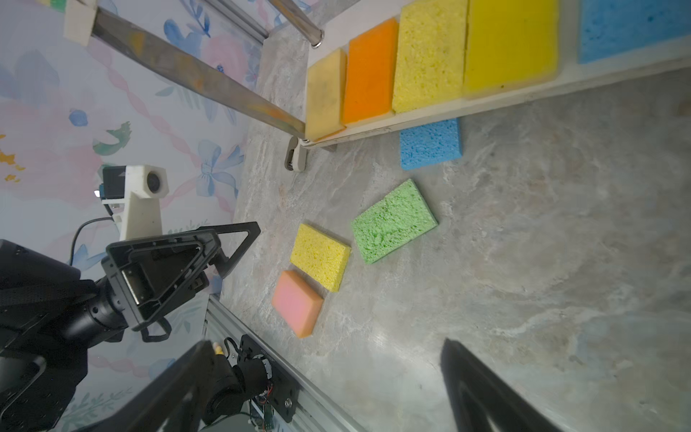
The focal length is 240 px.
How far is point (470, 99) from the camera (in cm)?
24.8
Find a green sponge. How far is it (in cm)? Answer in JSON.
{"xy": [399, 218], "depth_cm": 33.9}
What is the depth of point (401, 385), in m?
0.33
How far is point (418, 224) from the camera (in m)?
0.32
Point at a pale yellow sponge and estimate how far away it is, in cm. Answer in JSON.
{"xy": [320, 254], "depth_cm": 43.1}
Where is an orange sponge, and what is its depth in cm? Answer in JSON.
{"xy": [373, 47], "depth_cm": 31.5}
